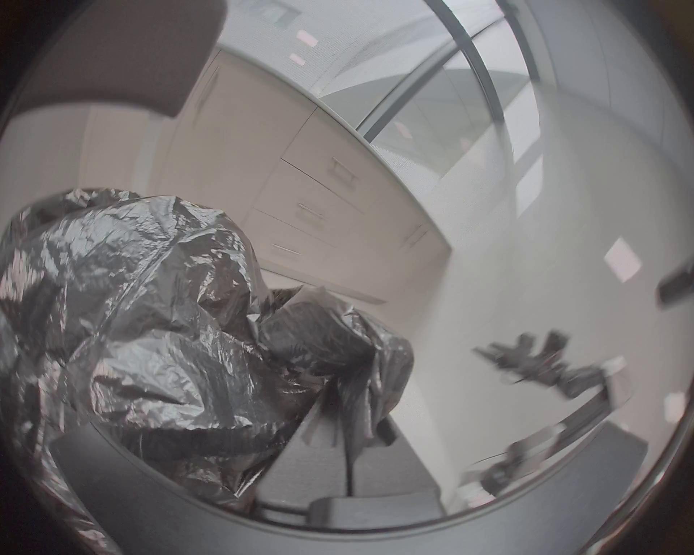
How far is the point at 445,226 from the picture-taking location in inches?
53.45

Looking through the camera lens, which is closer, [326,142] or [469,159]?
[326,142]

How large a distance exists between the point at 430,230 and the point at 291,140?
90.8 cm

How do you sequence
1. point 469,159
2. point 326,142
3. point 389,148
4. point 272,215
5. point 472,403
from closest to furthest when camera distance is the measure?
point 326,142
point 272,215
point 472,403
point 389,148
point 469,159

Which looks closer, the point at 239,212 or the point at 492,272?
the point at 239,212

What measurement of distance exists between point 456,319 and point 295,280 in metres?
1.077

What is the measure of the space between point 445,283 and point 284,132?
4.249 feet

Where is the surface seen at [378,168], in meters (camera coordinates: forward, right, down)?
(0.711, 0.138, -0.462)

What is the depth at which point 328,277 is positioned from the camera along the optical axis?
110.6 centimetres

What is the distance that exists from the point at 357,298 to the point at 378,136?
1.153 meters

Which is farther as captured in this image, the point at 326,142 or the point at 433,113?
the point at 433,113

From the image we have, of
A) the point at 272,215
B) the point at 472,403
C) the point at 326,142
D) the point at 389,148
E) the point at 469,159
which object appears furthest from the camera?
the point at 469,159

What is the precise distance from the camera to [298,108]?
46.9 cm

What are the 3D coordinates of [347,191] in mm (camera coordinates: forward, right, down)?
(752, 8, -369)

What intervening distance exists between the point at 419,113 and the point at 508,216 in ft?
3.031

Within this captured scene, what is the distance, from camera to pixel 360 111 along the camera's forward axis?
0.904 m

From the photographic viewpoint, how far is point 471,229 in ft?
3.933

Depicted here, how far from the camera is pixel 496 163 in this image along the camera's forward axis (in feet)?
3.605

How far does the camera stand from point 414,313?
1.375 m

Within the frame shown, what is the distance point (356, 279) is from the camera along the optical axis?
1.208 meters

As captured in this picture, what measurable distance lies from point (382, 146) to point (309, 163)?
0.740 m

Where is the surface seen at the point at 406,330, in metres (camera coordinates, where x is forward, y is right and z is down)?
(1.388, 0.464, 0.398)

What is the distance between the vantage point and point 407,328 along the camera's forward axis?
1.382 m
